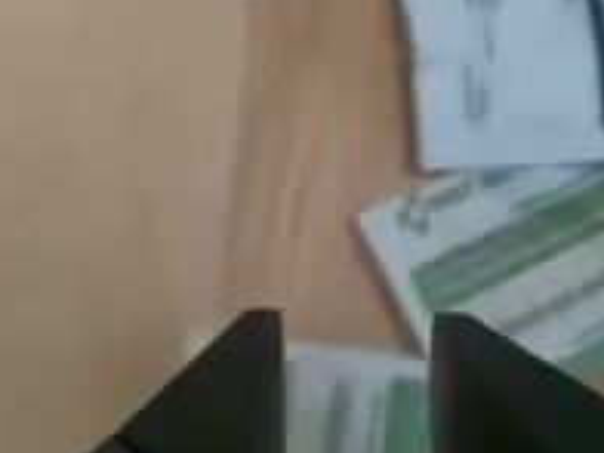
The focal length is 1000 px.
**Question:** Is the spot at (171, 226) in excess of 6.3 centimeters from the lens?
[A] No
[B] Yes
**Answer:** B

